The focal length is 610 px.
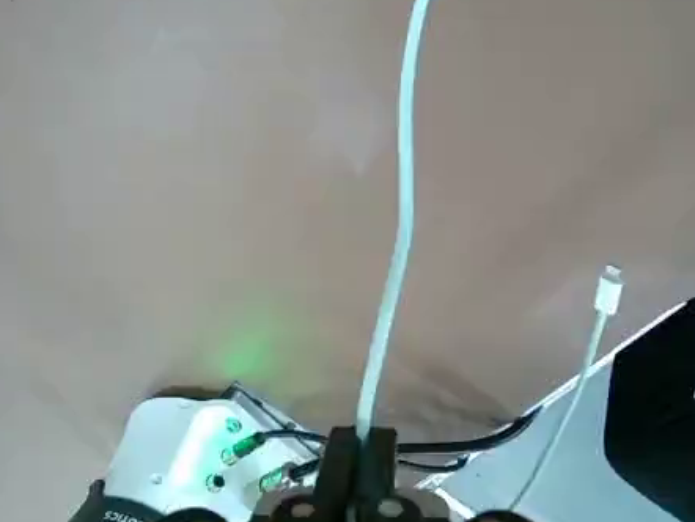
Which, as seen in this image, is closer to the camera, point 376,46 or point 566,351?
point 376,46

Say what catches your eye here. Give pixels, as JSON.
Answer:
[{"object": "cable", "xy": [403, 173]}]

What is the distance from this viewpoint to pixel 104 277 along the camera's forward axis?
1.816 ft

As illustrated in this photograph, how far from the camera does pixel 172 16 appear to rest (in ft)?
1.337

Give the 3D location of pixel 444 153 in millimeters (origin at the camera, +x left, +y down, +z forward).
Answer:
(-65, -72, 407)

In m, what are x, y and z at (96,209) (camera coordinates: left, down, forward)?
(0.203, -0.042, 0.514)

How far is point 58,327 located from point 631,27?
0.551 metres

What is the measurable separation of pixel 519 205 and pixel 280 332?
23.6cm

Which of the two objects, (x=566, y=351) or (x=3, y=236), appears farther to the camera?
(x=3, y=236)

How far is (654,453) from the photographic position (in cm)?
83.1

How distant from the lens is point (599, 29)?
340 millimetres

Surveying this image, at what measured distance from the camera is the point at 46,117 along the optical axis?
18.78 inches

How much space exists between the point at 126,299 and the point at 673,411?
0.758m

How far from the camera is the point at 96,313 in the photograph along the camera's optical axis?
581 millimetres

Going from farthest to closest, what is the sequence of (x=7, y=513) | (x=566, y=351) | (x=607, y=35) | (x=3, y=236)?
(x=7, y=513)
(x=3, y=236)
(x=566, y=351)
(x=607, y=35)

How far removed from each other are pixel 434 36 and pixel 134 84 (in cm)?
21.6

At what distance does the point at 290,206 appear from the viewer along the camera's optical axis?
463 mm

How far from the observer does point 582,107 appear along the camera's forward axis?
36.6 cm
